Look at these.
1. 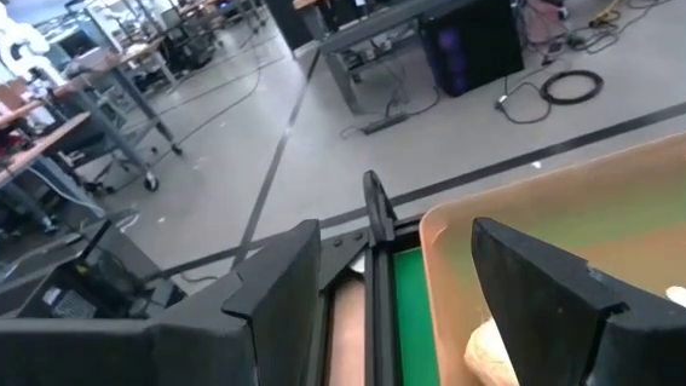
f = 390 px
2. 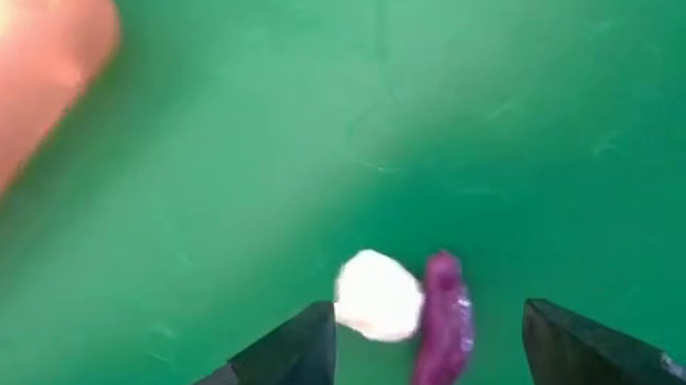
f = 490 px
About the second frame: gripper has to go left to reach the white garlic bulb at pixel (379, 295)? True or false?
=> true
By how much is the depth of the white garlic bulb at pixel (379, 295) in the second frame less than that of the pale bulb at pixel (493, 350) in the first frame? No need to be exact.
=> 2 inches
